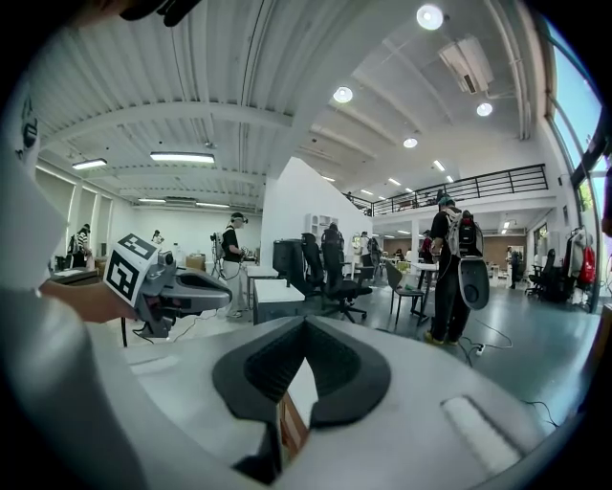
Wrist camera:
measured depth of the point at (215, 185)	3.64 metres
closer: the point at (275, 112) or the point at (271, 163)	The point at (275, 112)
the point at (191, 133) camera depth	1.52 metres
